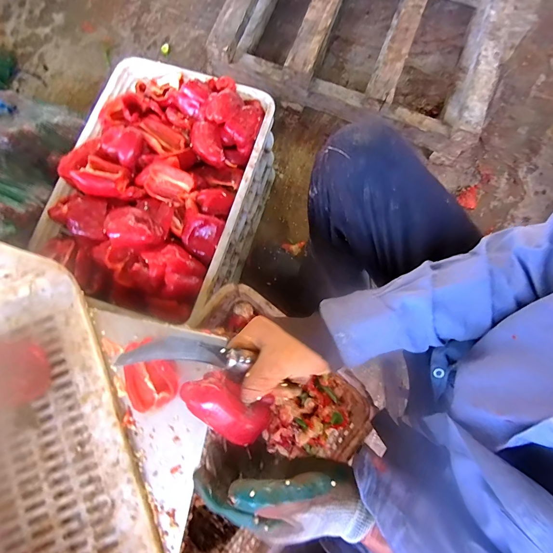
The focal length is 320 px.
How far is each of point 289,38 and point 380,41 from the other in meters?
0.289

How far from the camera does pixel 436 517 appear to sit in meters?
0.321

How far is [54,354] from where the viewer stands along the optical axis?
0.443m

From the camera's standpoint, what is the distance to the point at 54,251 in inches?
23.15

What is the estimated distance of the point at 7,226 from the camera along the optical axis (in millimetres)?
528

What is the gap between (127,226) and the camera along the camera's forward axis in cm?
53.6

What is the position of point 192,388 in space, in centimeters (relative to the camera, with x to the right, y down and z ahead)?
(-8.6, 11.6, 33.2)

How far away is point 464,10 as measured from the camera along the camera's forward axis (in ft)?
3.324

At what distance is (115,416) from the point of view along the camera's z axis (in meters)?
0.428

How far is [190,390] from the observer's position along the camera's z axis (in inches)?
13.03

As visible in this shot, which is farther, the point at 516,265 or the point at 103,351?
the point at 103,351

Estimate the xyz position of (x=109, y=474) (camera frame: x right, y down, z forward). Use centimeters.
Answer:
(-21.3, 25.3, 40.9)

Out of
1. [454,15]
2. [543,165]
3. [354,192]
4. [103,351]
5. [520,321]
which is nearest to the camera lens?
[520,321]

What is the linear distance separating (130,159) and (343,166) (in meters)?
0.437

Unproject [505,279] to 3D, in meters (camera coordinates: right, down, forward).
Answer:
(0.232, 0.003, 0.325)

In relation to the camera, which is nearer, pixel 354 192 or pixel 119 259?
pixel 354 192

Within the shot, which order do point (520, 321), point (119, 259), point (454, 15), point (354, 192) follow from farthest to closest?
point (454, 15) > point (119, 259) > point (354, 192) > point (520, 321)

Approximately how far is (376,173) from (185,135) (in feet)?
1.476

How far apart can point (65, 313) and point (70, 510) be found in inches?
9.83

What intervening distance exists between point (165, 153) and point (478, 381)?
23.48 inches

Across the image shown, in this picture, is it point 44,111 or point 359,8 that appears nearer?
point 44,111

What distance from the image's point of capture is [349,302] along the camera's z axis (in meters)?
0.361

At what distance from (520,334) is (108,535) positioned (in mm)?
514
